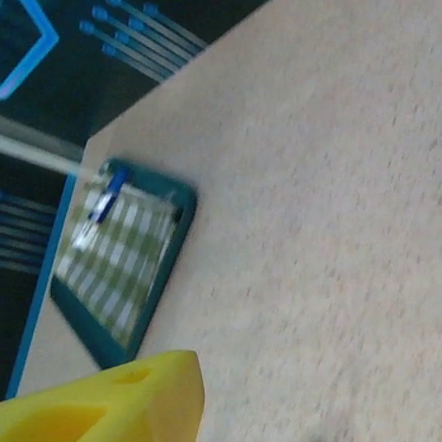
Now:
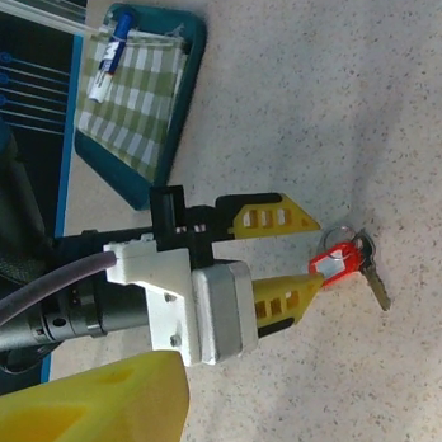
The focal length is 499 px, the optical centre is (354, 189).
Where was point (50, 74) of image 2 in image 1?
[36, 213]
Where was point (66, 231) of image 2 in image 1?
[24, 377]
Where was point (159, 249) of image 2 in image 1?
out of view
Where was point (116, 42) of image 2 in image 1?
[108, 195]
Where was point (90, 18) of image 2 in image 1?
[87, 160]
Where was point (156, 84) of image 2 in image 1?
[142, 245]
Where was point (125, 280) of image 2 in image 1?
out of view
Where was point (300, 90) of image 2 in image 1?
[282, 281]
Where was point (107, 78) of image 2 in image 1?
[94, 227]
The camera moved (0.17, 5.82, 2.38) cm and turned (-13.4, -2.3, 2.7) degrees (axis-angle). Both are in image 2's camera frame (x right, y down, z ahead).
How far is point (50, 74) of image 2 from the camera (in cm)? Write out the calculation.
In image 1: (36, 213)
Lens distortion: too large to triangulate
Estimated depth ≈ 85.3 cm
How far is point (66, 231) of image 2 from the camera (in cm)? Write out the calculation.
In image 1: (24, 377)
Lens distortion: too large to triangulate
Estimated depth ≈ 74.4 cm
